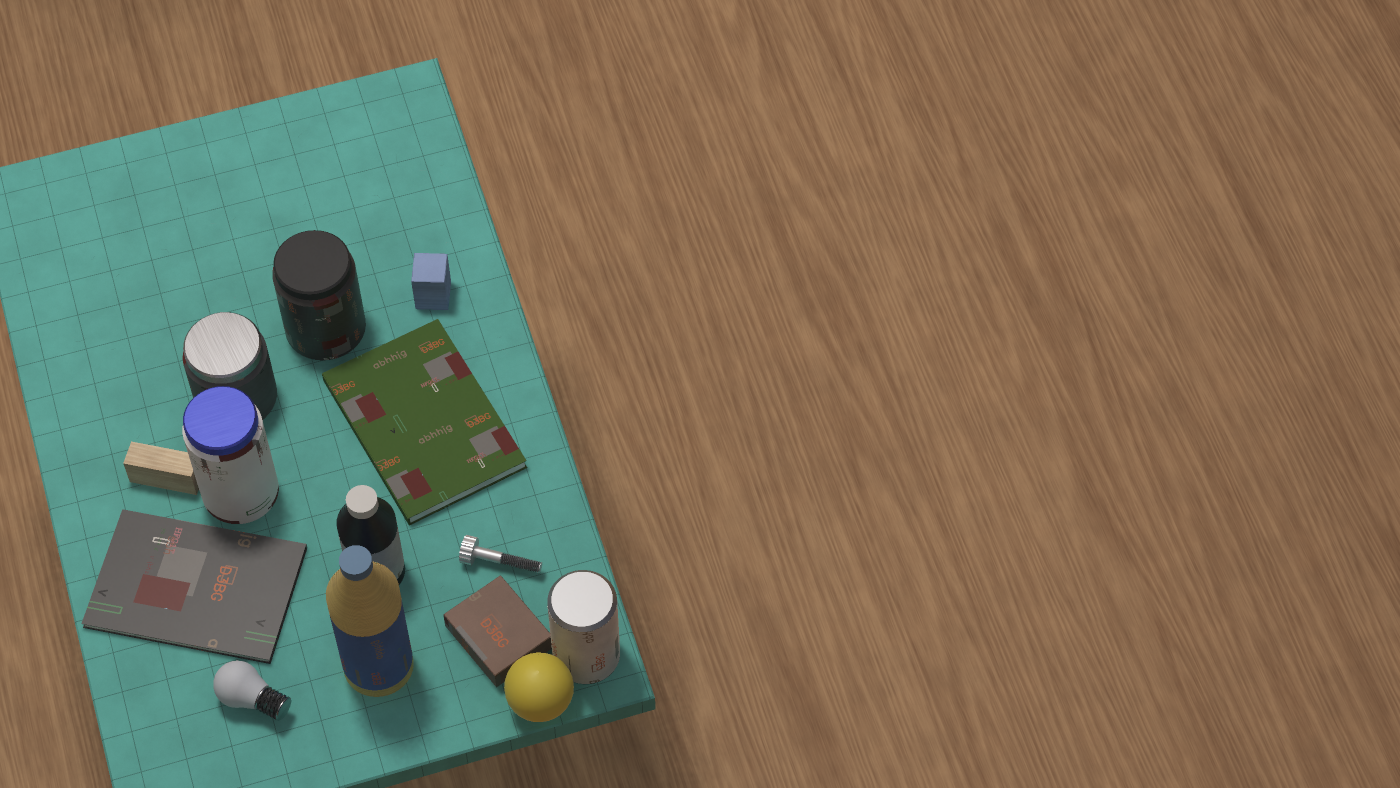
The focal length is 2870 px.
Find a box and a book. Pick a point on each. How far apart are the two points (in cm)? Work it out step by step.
Box: at (497, 629), depth ≈ 280.0 cm
Book: at (195, 586), depth ≈ 284.5 cm
Gap across the image ≈ 30.5 cm
Depth gap = 284.5 - 280.0 = 4.5 cm
Total distance = sqrt(gap across the image^2 + depth gap^2) = sqrt(30.5^2 + 4.5^2) = 30.8 cm
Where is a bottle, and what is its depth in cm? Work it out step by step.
Location: (369, 624)
Edges: (333, 628), (403, 612)
Apparent size = sqrt((403 - 333)^2 + (628 - 612)^2) = 72 px
Physical size ≈ 6.6 cm
Depth = focal length * physical size / apparent size = 2870 * 6.6 / 72 = 263.1 cm
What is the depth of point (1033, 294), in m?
3.810
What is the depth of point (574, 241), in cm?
385.4
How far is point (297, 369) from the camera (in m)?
2.986
